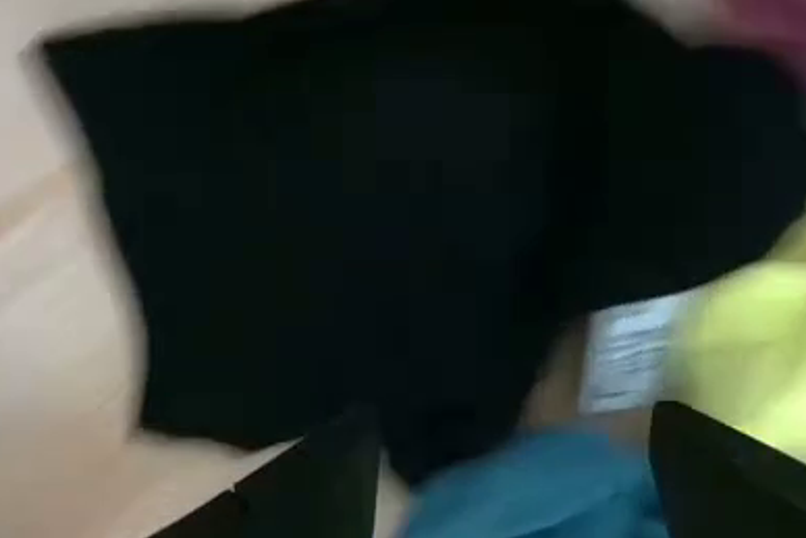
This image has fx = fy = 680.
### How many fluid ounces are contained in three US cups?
Three US cups contain 24 US fluid ounces.

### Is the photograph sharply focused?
No, the photograph is noticeably blurred, and the printing on the label cannot be read.

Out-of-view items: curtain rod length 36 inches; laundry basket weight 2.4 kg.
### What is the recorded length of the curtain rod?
36 inches

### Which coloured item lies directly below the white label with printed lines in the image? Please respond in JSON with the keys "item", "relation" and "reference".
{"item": "blue item", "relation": "below", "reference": "white label"}

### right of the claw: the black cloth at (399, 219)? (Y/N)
N

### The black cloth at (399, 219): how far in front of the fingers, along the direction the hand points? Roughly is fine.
11 cm

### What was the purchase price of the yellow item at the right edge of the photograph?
The photograph does not show what the yellow item cost, so its price cannot be determined.

